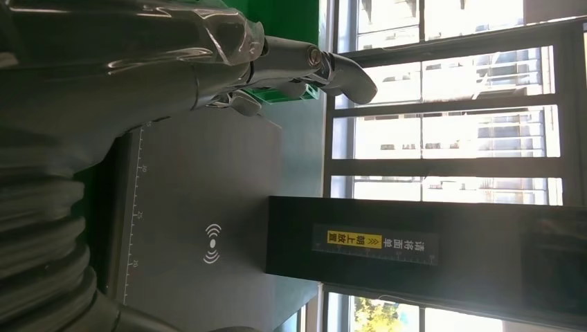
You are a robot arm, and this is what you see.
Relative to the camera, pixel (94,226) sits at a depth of 27 centimetres.
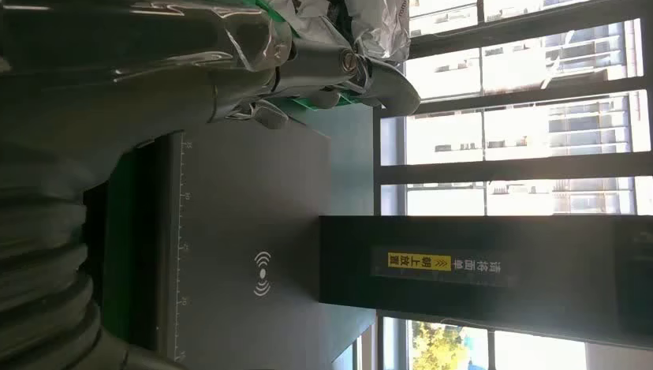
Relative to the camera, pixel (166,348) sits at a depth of 28 centimetres.
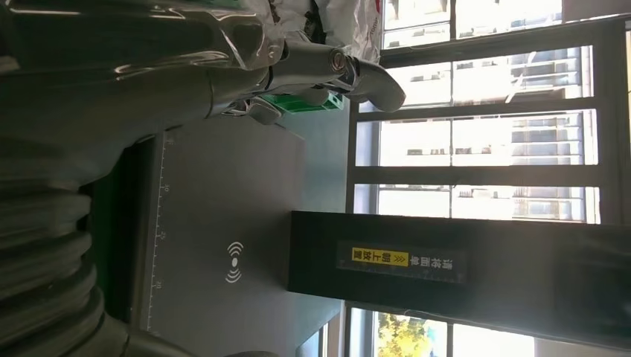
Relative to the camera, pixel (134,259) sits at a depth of 29 centimetres.
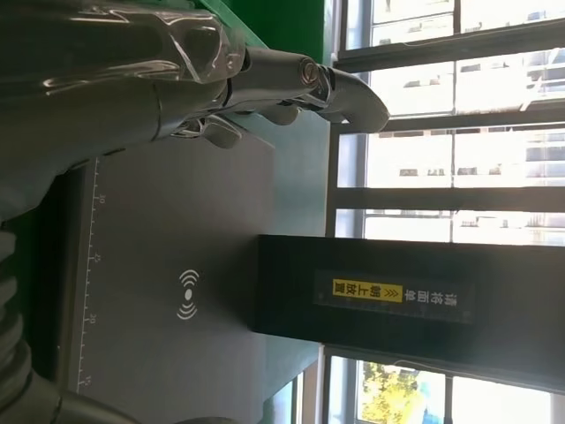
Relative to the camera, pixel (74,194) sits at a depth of 28 centimetres.
